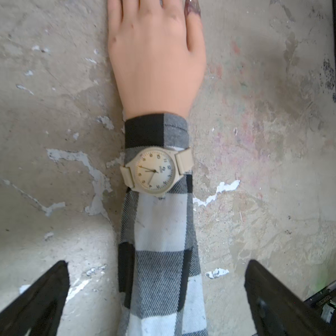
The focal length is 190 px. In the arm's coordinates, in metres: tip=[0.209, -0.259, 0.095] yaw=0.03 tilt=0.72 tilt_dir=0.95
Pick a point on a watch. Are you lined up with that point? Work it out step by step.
Watch: at (156, 170)
Going straight down, the gripper lands at: (126, 242)
Offset right in the picture ≈ 0.013 m
Offset up in the picture ≈ 0.050 m
Picture right, in the arm's axes = (cos(yaw), sin(yaw)) = (cos(0.03), sin(0.03)) = (1.000, 0.030)
Picture up, in the arm's axes = (-sin(yaw), cos(yaw)) = (-0.030, 1.000)
Move = offset right × picture right + offset up × picture up = 0.013 × (1.000, 0.030) + 0.050 × (-0.030, 1.000) = (0.011, 0.050) m
Goal = tip + move = (0.209, -0.259) + (0.011, 0.050) = (0.220, -0.209) m
Distance to move = √(0.011² + 0.050²) = 0.051 m
Lined up (within 0.02 m)? 0.051 ≥ 0.02, so no
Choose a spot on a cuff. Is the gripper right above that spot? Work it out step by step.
Cuff: at (156, 132)
Going straight down, the gripper lands at: (126, 242)
Offset right in the picture ≈ 0.015 m
Offset up in the picture ≈ 0.077 m
Picture right, in the arm's axes = (cos(yaw), sin(yaw)) = (cos(0.03), sin(0.03)) = (1.000, 0.030)
Picture up, in the arm's axes = (-sin(yaw), cos(yaw)) = (-0.030, 1.000)
Move = offset right × picture right + offset up × picture up = 0.015 × (1.000, 0.030) + 0.077 × (-0.030, 1.000) = (0.013, 0.077) m
Goal = tip + move = (0.209, -0.259) + (0.013, 0.077) = (0.222, -0.182) m
Distance to move = √(0.013² + 0.077²) = 0.078 m
Lined up (within 0.02 m)? 0.078 ≥ 0.02, so no
